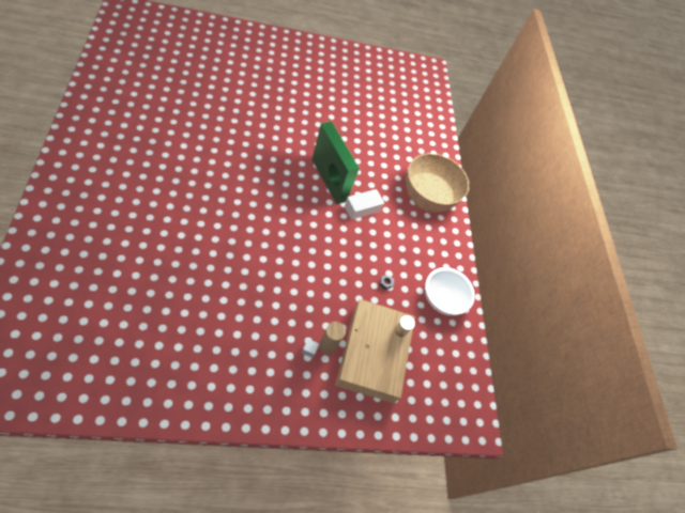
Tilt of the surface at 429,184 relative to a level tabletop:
0°
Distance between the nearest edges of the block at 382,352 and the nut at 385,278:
5.9 centimetres
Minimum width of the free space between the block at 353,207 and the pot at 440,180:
7.3 centimetres
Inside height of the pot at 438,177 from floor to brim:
5.3 centimetres
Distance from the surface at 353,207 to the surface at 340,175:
7.5 centimetres
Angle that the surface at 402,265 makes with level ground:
0°
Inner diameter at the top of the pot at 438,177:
14.3 centimetres
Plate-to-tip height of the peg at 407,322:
4.0 centimetres
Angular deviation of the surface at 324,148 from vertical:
0°
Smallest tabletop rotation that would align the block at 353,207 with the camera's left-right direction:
26°
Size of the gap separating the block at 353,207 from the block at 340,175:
0.9 centimetres
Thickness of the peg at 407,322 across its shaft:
2.6 centimetres
